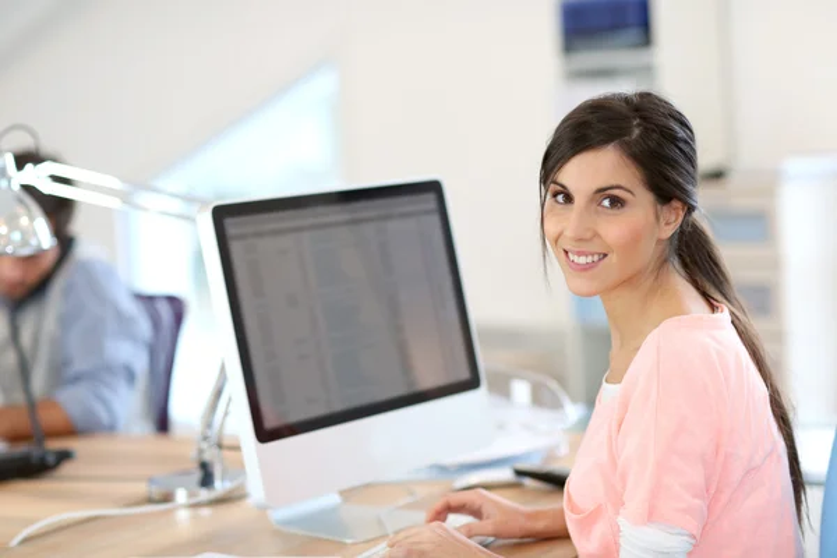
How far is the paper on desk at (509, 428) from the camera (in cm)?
336.1
